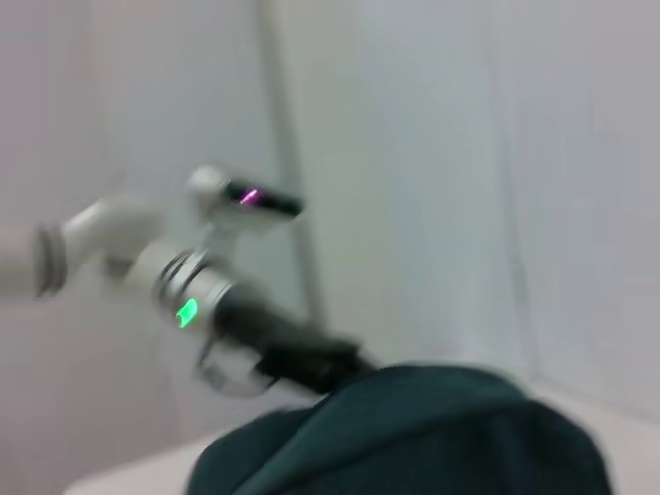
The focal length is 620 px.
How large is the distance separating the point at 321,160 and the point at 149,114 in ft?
1.184

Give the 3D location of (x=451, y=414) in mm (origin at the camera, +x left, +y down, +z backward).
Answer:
(-56, 80, -306)

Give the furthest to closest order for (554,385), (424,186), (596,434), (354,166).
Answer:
(354,166) > (424,186) > (554,385) > (596,434)

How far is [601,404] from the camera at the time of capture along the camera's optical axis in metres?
0.697

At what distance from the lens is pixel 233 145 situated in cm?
133.1

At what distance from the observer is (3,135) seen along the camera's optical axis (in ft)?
3.943

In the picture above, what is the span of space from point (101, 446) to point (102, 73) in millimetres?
800

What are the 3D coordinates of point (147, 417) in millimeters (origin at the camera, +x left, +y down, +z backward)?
(424, 375, -1410)

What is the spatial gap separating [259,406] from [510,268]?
0.850 metres

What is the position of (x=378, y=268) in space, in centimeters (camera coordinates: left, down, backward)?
(-7.9, 3.5, -117.1)

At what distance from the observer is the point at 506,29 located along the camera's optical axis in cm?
71.2

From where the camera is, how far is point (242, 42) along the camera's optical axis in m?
1.300

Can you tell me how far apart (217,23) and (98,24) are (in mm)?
227

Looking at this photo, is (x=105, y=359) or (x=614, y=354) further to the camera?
(x=105, y=359)

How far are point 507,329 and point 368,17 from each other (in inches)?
20.95

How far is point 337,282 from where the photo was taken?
54.45 inches

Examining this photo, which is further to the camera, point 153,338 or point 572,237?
point 153,338

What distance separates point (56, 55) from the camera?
1.206 metres

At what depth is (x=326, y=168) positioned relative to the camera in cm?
130.4

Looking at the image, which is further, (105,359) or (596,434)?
(105,359)

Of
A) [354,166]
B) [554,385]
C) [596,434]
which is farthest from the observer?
[354,166]

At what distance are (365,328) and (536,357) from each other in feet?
1.755

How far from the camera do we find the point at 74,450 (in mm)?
1384
